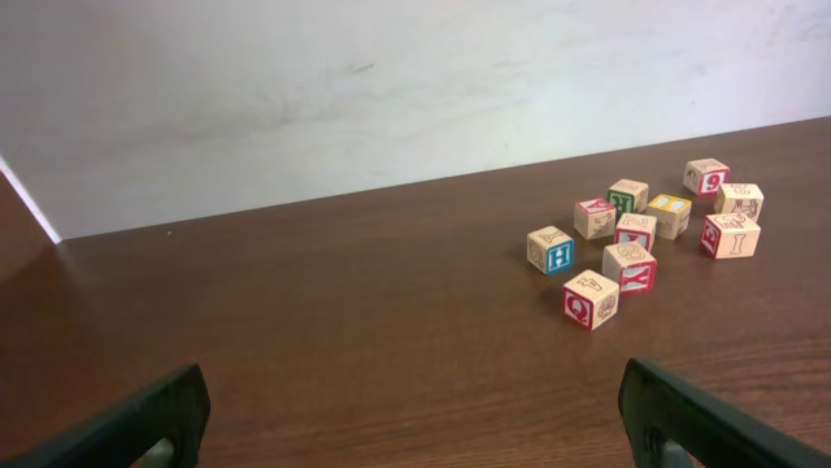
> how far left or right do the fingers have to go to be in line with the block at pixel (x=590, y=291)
0.133 m to the right
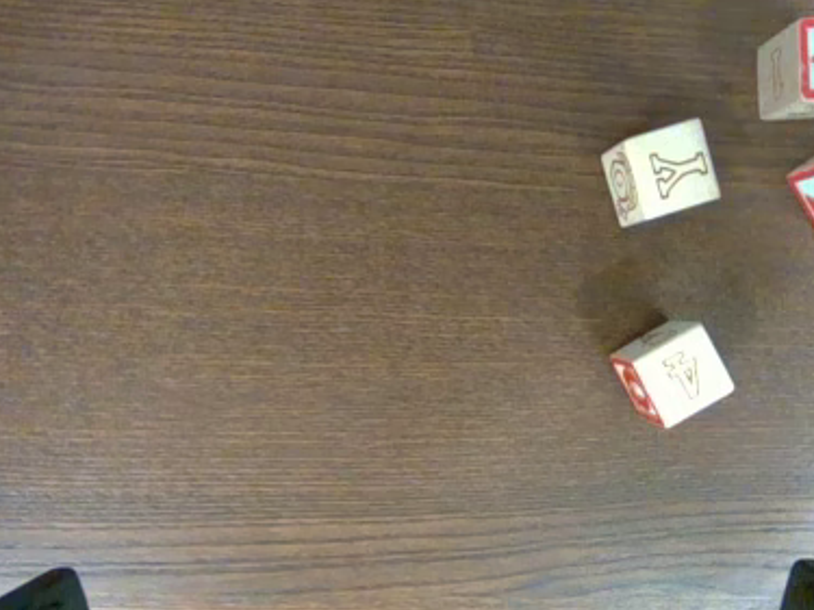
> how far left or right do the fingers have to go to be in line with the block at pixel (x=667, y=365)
0.085 m to the right
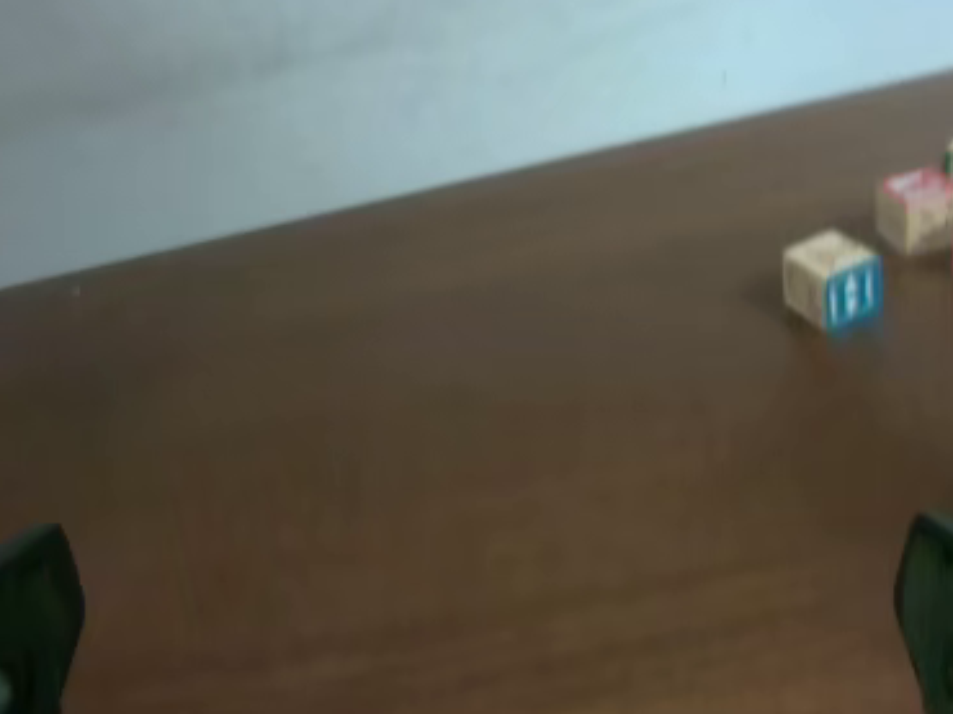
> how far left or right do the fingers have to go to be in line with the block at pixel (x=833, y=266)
0.153 m to the right
